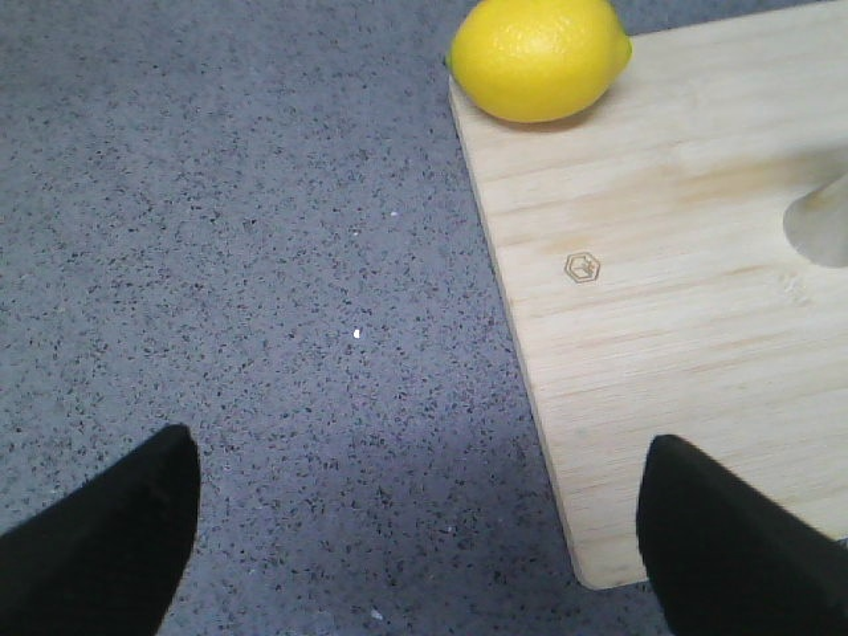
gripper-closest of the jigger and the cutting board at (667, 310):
the cutting board
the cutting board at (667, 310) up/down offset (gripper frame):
down: 4.6 cm
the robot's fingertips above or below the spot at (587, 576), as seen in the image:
above
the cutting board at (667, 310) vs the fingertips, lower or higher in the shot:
higher
